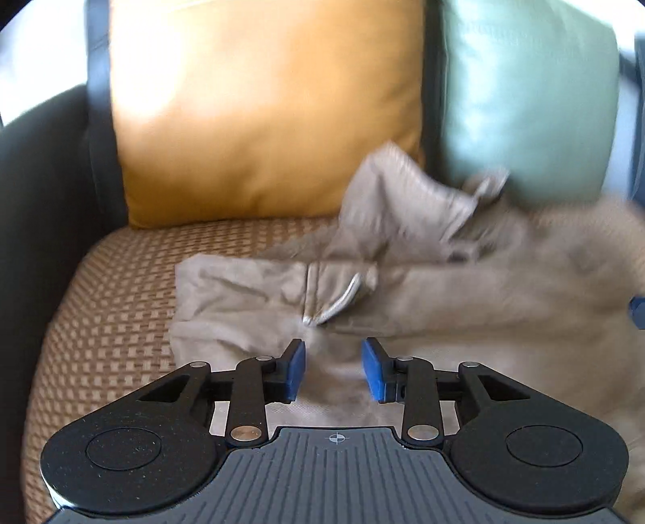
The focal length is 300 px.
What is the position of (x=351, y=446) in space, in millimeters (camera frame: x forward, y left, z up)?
(56, -4, -37)

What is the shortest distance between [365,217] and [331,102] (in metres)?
0.152

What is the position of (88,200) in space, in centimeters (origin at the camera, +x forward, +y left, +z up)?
(33.0, 36.2, 10.9)

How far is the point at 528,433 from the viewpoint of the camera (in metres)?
0.051

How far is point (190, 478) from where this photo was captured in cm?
4.3

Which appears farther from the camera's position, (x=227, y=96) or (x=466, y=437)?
(x=227, y=96)

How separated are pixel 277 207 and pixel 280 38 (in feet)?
0.712

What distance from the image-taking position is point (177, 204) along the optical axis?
13.88 inches

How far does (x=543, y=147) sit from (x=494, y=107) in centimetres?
11.5

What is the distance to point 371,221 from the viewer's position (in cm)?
28.8

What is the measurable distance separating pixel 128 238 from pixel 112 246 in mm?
29

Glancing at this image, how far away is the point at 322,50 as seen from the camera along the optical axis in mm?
274

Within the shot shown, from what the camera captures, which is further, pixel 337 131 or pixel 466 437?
pixel 337 131

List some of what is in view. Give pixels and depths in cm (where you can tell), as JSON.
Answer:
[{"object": "orange cushion", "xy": [257, 112], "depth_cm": 30.9}, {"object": "khaki garment", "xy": [463, 306]}]

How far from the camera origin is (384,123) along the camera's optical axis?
13.20 inches

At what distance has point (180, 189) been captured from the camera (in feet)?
1.117

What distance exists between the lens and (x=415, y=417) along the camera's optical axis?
6.5 cm
